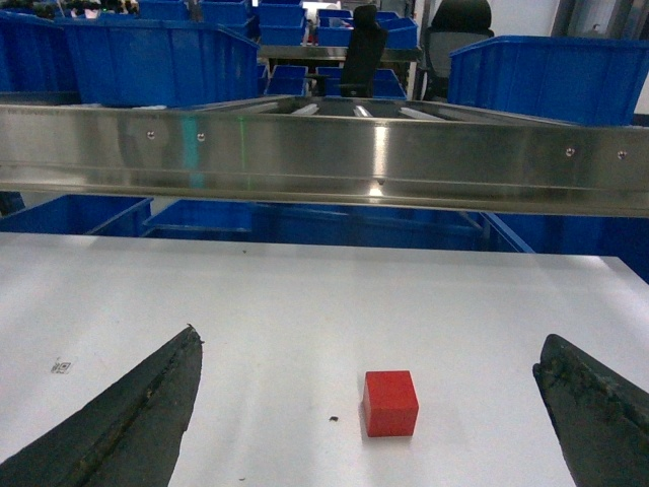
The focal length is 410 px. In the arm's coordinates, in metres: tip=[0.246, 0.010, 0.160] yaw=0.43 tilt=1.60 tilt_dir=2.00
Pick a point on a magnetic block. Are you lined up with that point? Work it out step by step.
Magnetic block: at (389, 402)
Where the gripper would land if lowered straight down: below the image
Gap right in the image: about 0.036 m
Gap up in the image: about 0.130 m
Image right, in the arm's axes = (cos(yaw), sin(yaw)) = (cos(0.43), sin(0.43)) = (0.909, 0.417)
Image up, in the arm's axes = (-sin(yaw), cos(yaw)) = (-0.417, 0.909)
Move = gap right * image right + gap up * image up = 0.036 * (0.909, 0.417) + 0.130 * (-0.417, 0.909) = (-0.021, 0.133) m
Goal = tip + move = (0.246, 0.010) + (-0.021, 0.133) = (0.225, 0.143) m
Length of the move = sqrt((-0.021)^2 + 0.133^2) = 0.135 m
Lined up (within 0.02 m)? 0.135 >= 0.02, so no
